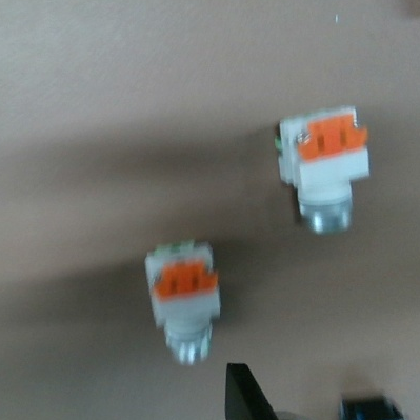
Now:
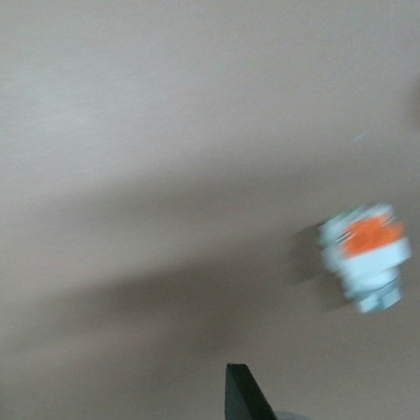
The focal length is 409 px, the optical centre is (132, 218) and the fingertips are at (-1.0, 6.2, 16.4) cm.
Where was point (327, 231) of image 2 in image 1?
[283, 132]
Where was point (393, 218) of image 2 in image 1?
[356, 124]
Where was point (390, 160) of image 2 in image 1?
[365, 52]
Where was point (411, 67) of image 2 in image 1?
out of view
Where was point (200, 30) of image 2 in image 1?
out of view
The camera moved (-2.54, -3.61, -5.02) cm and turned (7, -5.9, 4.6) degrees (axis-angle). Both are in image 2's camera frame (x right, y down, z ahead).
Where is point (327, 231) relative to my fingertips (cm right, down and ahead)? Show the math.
In image 1: (283, 132)
Lens distortion: small
Without the rotation = (283, 132) rotated by (-7, 5.9, -4.6) degrees = (324, 167)
Shift in y = 167 - 231 = -64 px
Pixels from centre = 167 - 218 = -51 px
Depth = (focal length * move down - pixels from centre * move ahead) / shift = (409 * (-3.61) - (-51) * (-5.02)) / (-64) = (-1476.49 - 256.02) / (-64) = -1732.51 / (-64) = 27.1 cm
Right of the camera = (x - centre x) * depth / focal length = (327 - 132) * 27.1 / 409 = 12.9 cm
Down from the camera = (y - centre y) * depth / focal length = (231 - 218) * 27.1 / 409 = 0.9 cm
Offset = (right, down, depth) - fingertips = (12.9, 0.9, 27.1) - (-1.0, 6.2, 16.4) = (13.9, -5.3, 10.7) cm
Would closing now pinch that exact spot? no
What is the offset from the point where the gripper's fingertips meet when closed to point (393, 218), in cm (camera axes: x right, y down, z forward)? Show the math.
In image 1: (356, 124)
Lens distortion: small
Without the rotation = (356, 124) rotated by (-7, 5.9, -4.6) degrees = (401, 151)
Shift in y = 151 - 218 = -67 px
Pixels from centre = 151 - 218 = -67 px
Depth = (focal length * move down - pixels from centre * move ahead) / shift = (409 * (-3.61) - (-67) * (-5.02)) / (-67) = (-1476.49 - 336.34) / (-67) = -1812.83 / (-67) = 27.1 cm
Right of the camera = (x - centre x) * depth / focal length = (393 - 132) * 27.1 / 409 = 17.3 cm
Down from the camera = (y - centre y) * depth / focal length = (218 - 218) * 27.1 / 409 = 0.0 cm
Offset = (right, down, depth) - fingertips = (17.3, 0.0, 27.1) - (-1.0, 6.2, 16.4) = (18.3, -6.2, 10.7) cm
Would closing now pinch that exact spot? no
